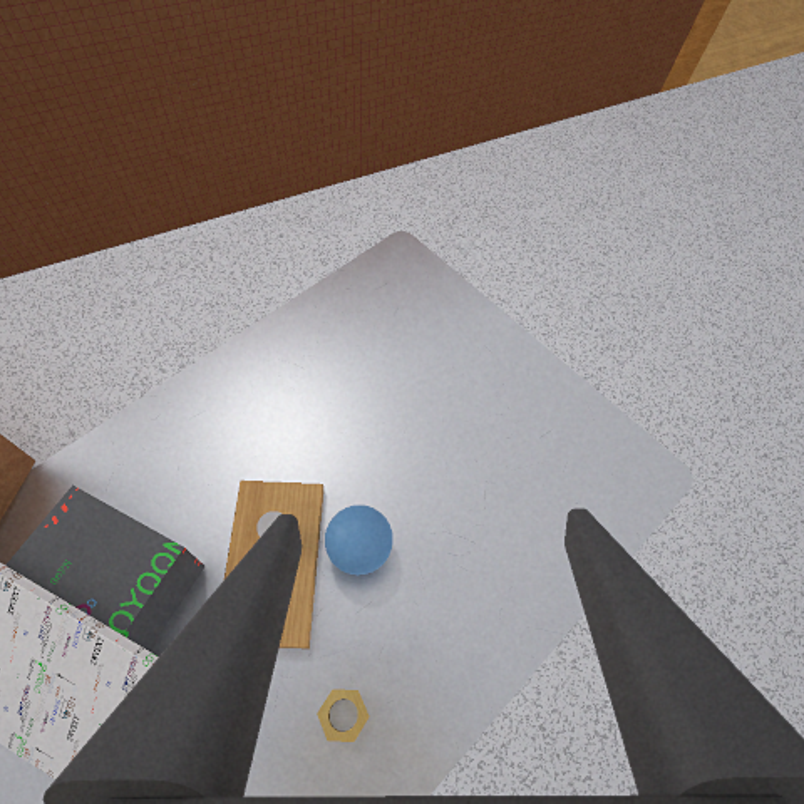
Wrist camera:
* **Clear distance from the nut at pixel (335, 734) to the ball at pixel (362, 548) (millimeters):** 63
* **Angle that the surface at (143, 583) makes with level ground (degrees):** 0
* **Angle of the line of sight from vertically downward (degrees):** 28
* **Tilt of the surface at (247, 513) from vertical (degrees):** 90
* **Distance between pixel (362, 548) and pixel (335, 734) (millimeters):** 101
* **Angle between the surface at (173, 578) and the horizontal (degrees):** 89
